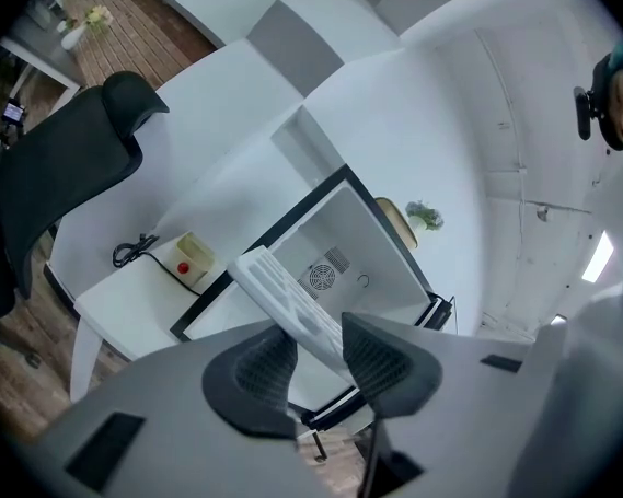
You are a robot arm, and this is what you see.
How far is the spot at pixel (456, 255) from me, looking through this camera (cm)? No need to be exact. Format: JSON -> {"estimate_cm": 114}
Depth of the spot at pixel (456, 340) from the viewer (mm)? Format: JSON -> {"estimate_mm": 59}
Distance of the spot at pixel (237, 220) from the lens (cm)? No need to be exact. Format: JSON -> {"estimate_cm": 66}
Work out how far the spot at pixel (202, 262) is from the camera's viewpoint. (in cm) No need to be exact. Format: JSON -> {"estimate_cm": 41}
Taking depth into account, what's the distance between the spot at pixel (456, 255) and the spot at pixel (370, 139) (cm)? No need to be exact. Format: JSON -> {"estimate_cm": 123}
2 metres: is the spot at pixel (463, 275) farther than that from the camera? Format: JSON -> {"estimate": false}
